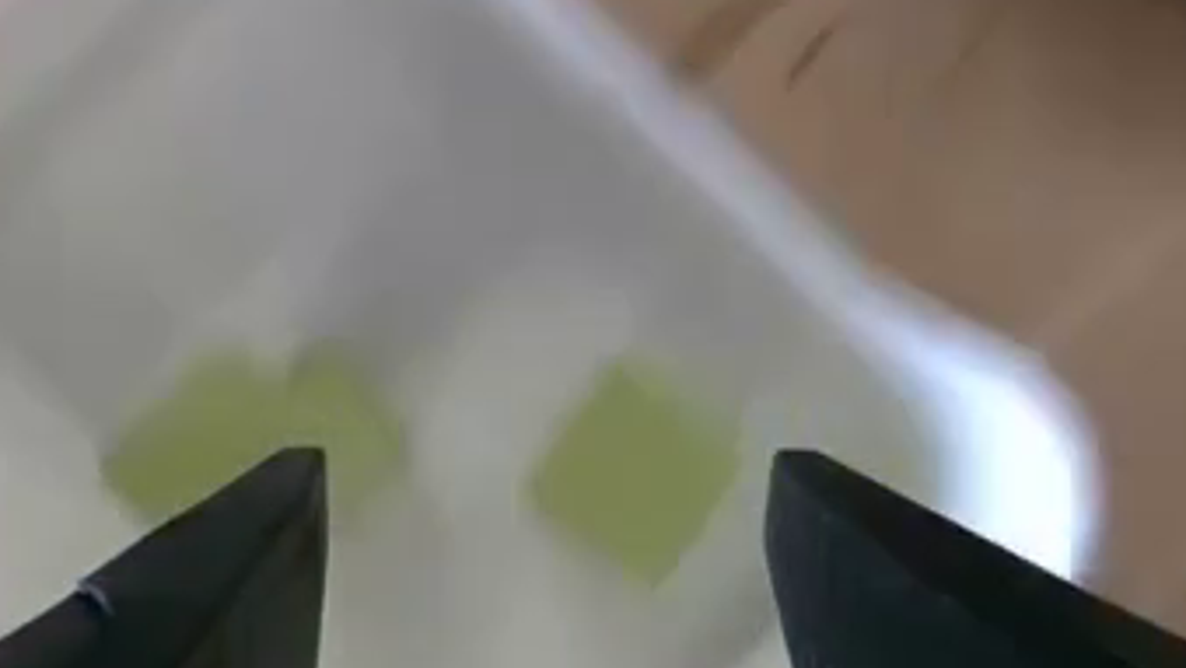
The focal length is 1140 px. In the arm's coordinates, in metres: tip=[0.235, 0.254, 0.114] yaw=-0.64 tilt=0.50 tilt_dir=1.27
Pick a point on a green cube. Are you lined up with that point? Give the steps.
Green cube: at (638, 463)
Spot straight below the gripper: (615, 480)
Gap right in the image ≈ 0.004 m
Gap up in the image ≈ 0.003 m
Image right, in the arm's axes = (cos(yaw), sin(yaw)) = (cos(-0.64), sin(-0.64)) = (0.802, -0.597)
Image up, in the arm's axes = (-sin(yaw), cos(yaw)) = (0.597, 0.802)
Move = gap right × image right + gap up × image up = 0.004 × (0.802, -0.597) + 0.003 × (0.597, 0.802) = (0.005, 0.000) m
Goal = tip + move = (0.235, 0.254) + (0.005, 0.000) = (0.240, 0.254) m
Distance to move = √(0.005² + 0.000²) = 0.005 m
Lined up (within 0.02 m)? 0.005 < 0.02, so yes
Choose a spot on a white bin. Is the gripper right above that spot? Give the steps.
White bin: at (169, 103)
Spot straight below the gripper: (615, 480)
Gap right in the image ≈ -0.097 m
Gap up in the image ≈ 0.080 m
Image right, in the arm's axes = (cos(yaw), sin(yaw)) = (cos(-0.64), sin(-0.64)) = (0.802, -0.597)
Image up, in the arm's axes = (-sin(yaw), cos(yaw)) = (0.597, 0.802)
Move = gap right × image right + gap up × image up = -0.097 × (0.802, -0.597) + 0.080 × (0.597, 0.802) = (-0.030, 0.122) m
Goal = tip + move = (0.235, 0.254) + (-0.030, 0.122) = (0.205, 0.376) m
Distance to move = √((-0.030)² + 0.122²) = 0.126 m
Lined up (within 0.02 m)? 0.126 ≥ 0.02, so no
